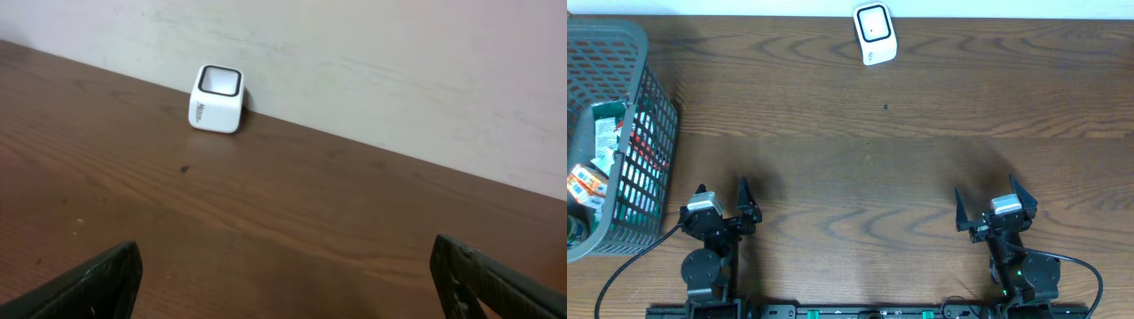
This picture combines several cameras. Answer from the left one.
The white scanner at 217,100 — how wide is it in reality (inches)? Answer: approx. 3.5 inches
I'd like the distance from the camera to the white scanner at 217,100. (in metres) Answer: approx. 0.490 metres
